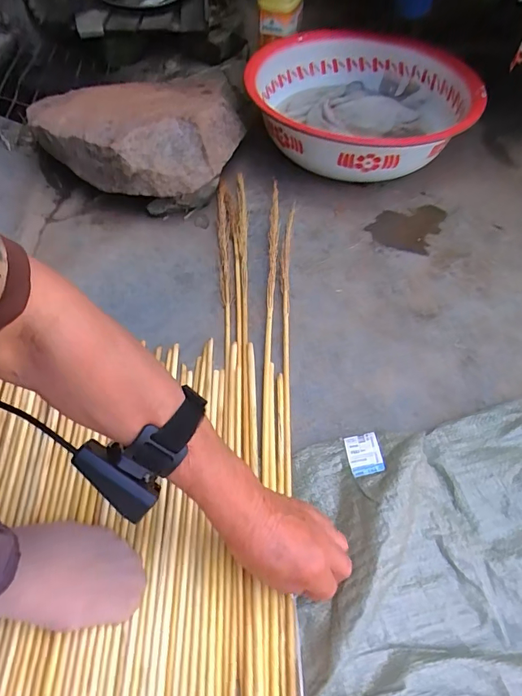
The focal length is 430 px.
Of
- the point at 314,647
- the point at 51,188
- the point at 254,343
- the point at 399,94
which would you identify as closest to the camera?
the point at 314,647

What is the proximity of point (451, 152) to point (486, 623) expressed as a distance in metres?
0.795

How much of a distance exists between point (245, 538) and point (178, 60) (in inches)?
43.02

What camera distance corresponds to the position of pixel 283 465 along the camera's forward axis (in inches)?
18.42

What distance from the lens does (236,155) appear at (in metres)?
0.752

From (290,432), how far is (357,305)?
217mm

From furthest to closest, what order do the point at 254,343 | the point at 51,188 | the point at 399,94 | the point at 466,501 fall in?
the point at 399,94 > the point at 51,188 > the point at 254,343 > the point at 466,501

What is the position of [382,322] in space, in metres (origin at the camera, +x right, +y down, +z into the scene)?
(0.165, -0.034, 0.589)

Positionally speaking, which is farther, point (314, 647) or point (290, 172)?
point (290, 172)

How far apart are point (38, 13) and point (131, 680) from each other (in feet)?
3.645

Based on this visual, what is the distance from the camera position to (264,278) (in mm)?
613

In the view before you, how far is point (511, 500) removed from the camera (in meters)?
0.435

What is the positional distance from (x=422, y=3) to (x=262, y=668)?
0.916 metres

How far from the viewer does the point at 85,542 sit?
400 mm

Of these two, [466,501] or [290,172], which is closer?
[466,501]

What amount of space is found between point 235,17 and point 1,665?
1.185m

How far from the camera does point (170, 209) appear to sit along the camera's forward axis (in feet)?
2.272

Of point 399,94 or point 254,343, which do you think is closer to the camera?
point 254,343

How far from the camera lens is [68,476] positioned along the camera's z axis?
0.446m

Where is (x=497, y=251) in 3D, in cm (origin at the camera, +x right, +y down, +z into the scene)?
(37.5, -15.3, 68.6)

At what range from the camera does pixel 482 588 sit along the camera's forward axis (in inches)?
15.56

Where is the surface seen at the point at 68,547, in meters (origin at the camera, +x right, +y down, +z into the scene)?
(-0.174, 0.180, 0.392)

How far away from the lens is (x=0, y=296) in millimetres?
203
